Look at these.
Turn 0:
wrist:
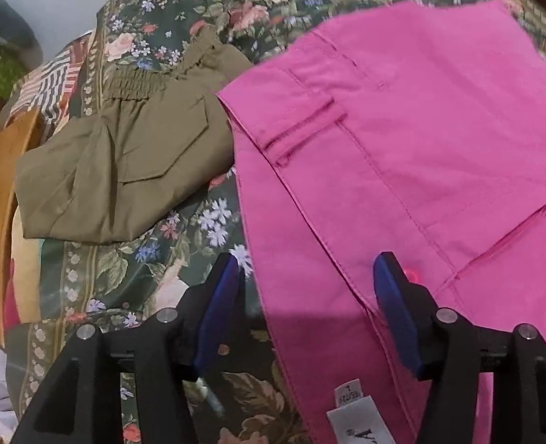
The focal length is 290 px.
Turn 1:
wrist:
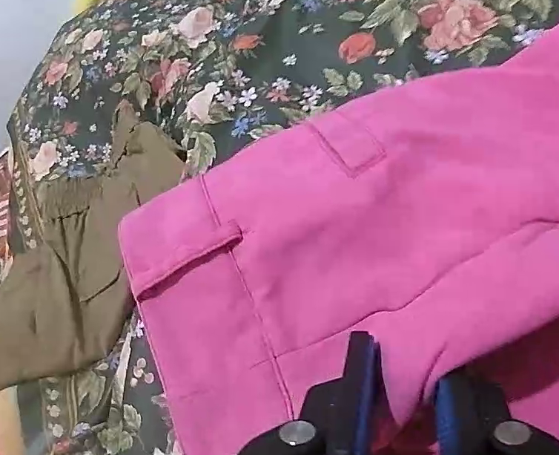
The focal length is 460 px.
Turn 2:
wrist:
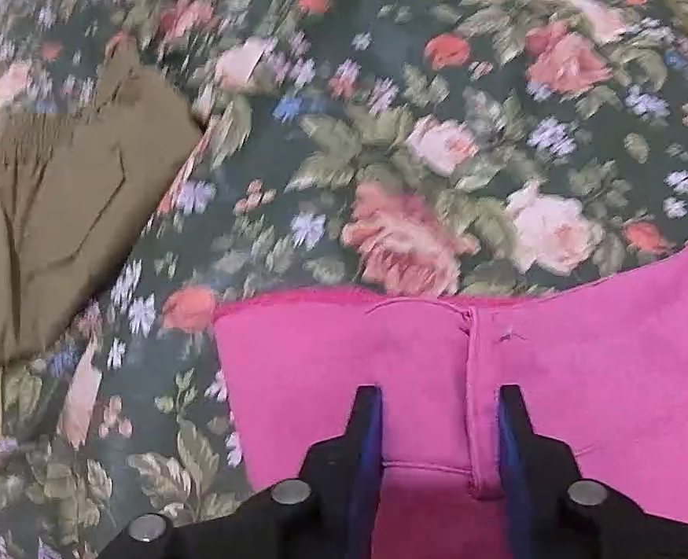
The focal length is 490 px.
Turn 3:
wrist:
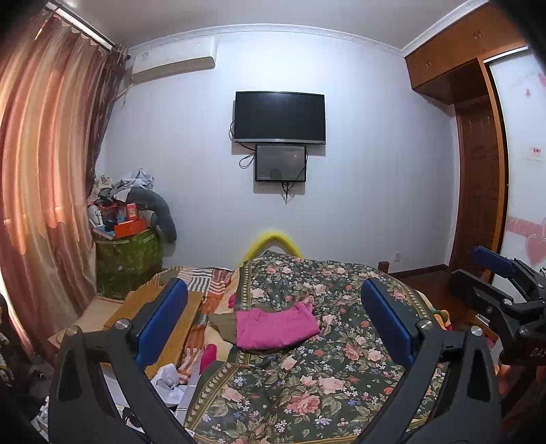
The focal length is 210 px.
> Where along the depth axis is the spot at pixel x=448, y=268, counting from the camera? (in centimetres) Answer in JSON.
{"value_cm": 186}
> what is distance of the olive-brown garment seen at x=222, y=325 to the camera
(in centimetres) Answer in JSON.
{"value_cm": 59}
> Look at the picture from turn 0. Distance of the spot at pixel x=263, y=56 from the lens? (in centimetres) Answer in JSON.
{"value_cm": 24}
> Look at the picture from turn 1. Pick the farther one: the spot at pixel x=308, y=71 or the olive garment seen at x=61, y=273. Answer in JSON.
{"value": "olive garment seen at x=61, y=273"}
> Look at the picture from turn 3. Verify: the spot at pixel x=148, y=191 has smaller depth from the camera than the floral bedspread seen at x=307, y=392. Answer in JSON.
{"value": false}
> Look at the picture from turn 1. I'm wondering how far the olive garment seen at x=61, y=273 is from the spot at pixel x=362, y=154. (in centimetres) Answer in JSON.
{"value_cm": 37}
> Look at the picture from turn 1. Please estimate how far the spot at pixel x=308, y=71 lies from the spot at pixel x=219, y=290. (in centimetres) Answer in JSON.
{"value_cm": 20}
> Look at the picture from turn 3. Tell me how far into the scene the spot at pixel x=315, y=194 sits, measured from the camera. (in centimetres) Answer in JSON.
{"value_cm": 171}
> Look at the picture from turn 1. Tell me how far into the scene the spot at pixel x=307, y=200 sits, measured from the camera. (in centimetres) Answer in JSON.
{"value_cm": 16}
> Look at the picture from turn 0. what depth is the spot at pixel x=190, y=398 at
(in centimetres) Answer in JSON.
{"value_cm": 11}
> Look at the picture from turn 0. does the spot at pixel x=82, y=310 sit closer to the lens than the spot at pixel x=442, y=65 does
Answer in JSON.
{"value": false}
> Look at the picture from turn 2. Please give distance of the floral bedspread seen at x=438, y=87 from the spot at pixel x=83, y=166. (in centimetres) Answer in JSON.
{"value_cm": 26}
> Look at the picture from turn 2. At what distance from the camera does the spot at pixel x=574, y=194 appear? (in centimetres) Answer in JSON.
{"value_cm": 21}
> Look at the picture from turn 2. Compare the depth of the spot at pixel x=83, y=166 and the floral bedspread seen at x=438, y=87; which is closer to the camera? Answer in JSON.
{"value": "floral bedspread seen at x=438, y=87"}
